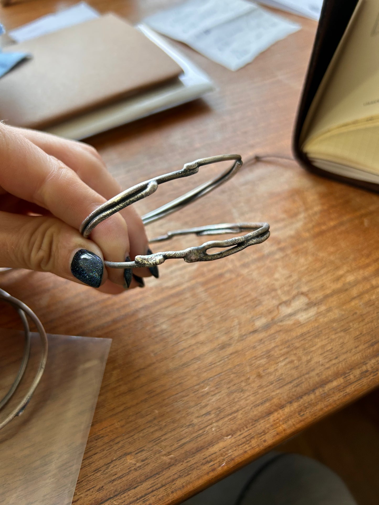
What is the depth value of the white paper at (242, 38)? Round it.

59 centimetres or so.

